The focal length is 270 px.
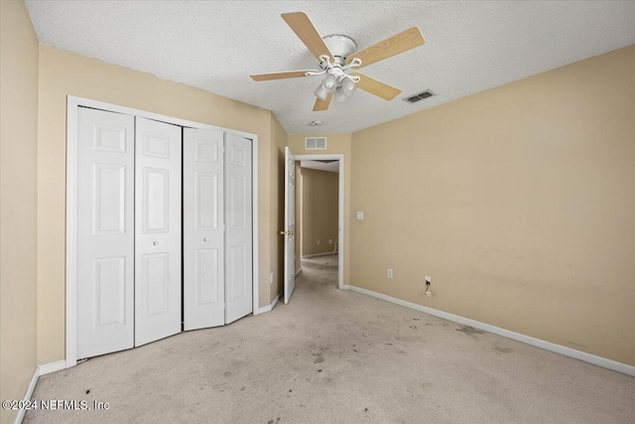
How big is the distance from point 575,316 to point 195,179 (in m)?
3.73

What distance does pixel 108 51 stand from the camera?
2129 millimetres

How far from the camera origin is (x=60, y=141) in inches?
82.0

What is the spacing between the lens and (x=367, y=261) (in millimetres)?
4070

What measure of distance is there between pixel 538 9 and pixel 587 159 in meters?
1.34

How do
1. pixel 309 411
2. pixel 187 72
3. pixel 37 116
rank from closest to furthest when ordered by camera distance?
pixel 309 411 < pixel 37 116 < pixel 187 72

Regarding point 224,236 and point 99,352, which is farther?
point 224,236

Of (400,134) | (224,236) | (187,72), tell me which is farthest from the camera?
(400,134)

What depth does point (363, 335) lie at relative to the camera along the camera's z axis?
267 centimetres

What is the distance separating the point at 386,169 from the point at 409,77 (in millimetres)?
1448

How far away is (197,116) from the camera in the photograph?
9.16 ft

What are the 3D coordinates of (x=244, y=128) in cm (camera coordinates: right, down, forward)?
(-86, -99, 314)

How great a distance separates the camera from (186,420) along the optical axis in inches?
61.0

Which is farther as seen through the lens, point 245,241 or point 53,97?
point 245,241

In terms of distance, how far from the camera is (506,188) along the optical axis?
8.84 feet

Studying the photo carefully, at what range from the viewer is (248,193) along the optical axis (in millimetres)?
3170

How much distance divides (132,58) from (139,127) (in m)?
0.56

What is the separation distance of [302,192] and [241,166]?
12.6ft

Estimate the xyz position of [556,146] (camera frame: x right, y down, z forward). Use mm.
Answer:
(2163, -593, 2404)

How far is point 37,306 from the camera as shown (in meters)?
1.98

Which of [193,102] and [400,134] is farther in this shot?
[400,134]

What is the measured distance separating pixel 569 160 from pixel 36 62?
4.36 meters

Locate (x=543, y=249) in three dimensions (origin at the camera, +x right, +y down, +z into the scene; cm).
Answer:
(210, 35, 247)
